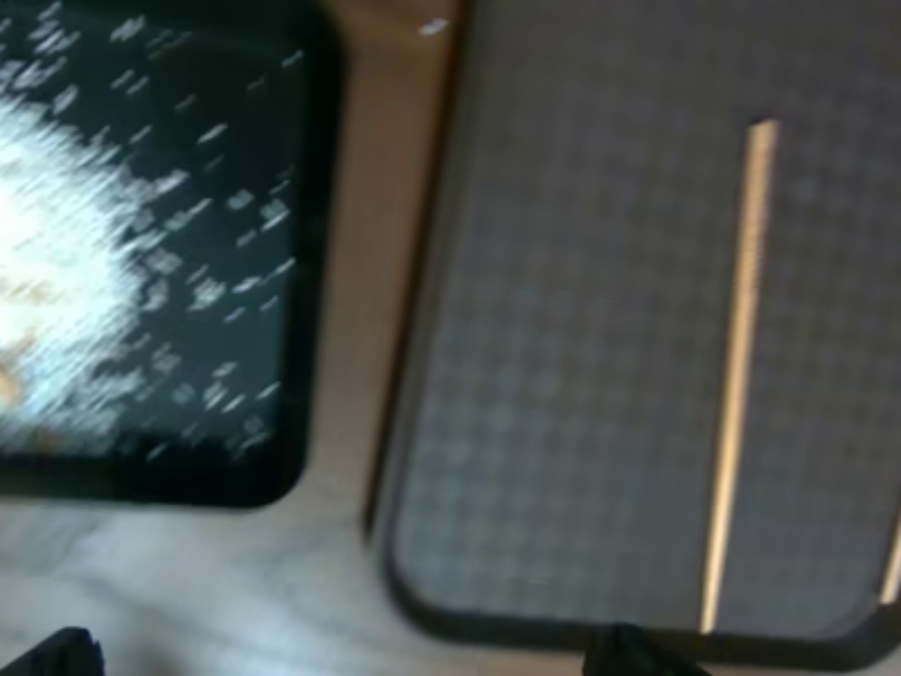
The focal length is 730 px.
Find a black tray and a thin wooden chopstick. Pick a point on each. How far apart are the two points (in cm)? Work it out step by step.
Black tray: at (208, 46), depth ≈ 27.7 cm
Thin wooden chopstick: at (764, 131), depth ≈ 32.7 cm
Gap in the image plane ≈ 24.2 cm
Depth gap = 32.7 - 27.7 = 5.0 cm
Total distance = √(gap in the image plane² + depth gap²) = √(24.2² + 5.0²) = 24.7 cm
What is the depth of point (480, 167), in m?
0.306
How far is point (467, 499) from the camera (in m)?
0.330
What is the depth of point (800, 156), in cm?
33.2
